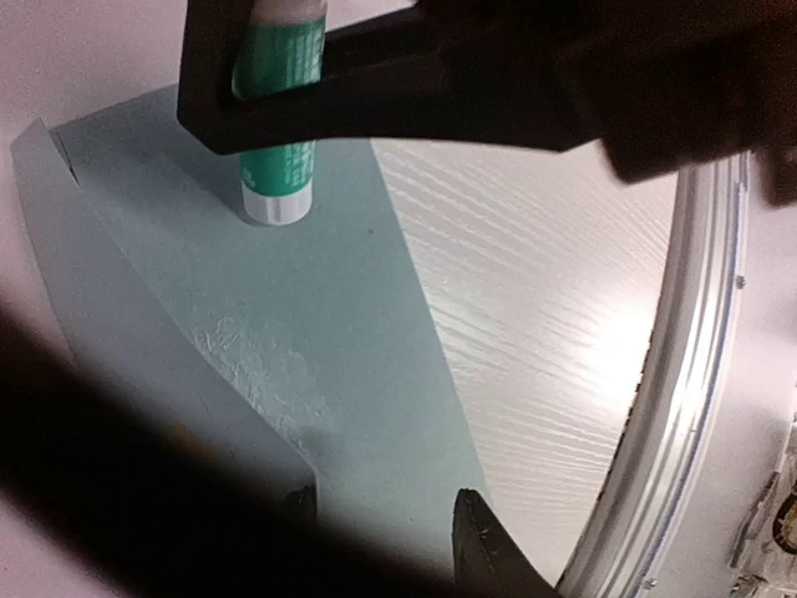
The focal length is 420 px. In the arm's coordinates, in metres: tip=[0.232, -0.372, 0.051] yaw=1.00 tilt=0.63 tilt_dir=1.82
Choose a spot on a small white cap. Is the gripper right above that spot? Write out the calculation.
Small white cap: at (283, 211)
Going straight down, the gripper lands at: (327, 452)
Error right in the image ≈ -0.017 m
Error up in the image ≈ 0.075 m
Image right, in the arm's axes = (cos(yaw), sin(yaw)) = (cos(1.00), sin(1.00)) = (0.540, 0.841)
Image up, in the arm's axes = (-sin(yaw), cos(yaw)) = (-0.841, 0.540)
Move = error right × image right + error up × image up = -0.017 × (0.540, 0.841) + 0.075 × (-0.841, 0.540) = (-0.072, 0.026) m
New position = tip + move = (0.232, -0.372) + (-0.072, 0.026) = (0.160, -0.346) m
Length of the move = √((-0.072)² + 0.026²) = 0.077 m
Lined up (within 0.02 m)? 0.077 ≥ 0.02, so no
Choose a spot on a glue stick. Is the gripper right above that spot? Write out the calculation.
Glue stick: at (283, 40)
Going straight down, the gripper lands at: (327, 452)
Error right in the image ≈ -0.029 m
Error up in the image ≈ 0.098 m
Image right, in the arm's axes = (cos(yaw), sin(yaw)) = (cos(1.00), sin(1.00)) = (0.540, 0.841)
Image up, in the arm's axes = (-sin(yaw), cos(yaw)) = (-0.841, 0.540)
Move = error right × image right + error up × image up = -0.029 × (0.540, 0.841) + 0.098 × (-0.841, 0.540) = (-0.098, 0.029) m
New position = tip + move = (0.232, -0.372) + (-0.098, 0.029) = (0.134, -0.343) m
Length of the move = √((-0.098)² + 0.029²) = 0.102 m
Lined up (within 0.02 m)? 0.102 ≥ 0.02, so no
